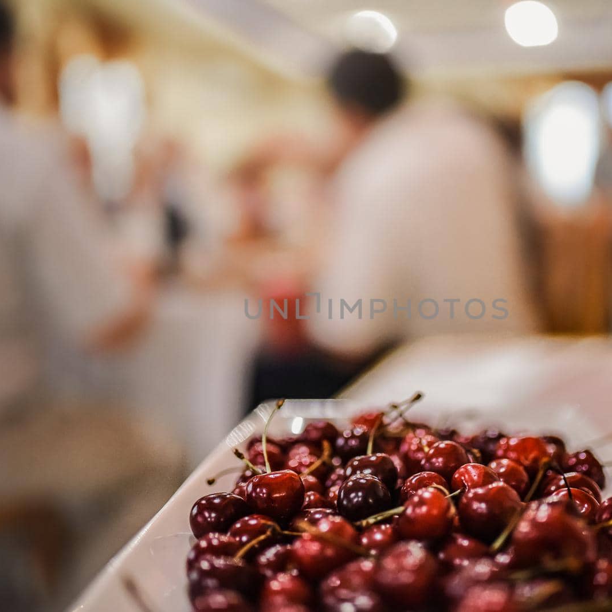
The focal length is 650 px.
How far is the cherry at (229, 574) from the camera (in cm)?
29.6
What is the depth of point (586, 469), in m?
0.417
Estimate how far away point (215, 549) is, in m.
0.316
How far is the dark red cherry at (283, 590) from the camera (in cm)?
28.6
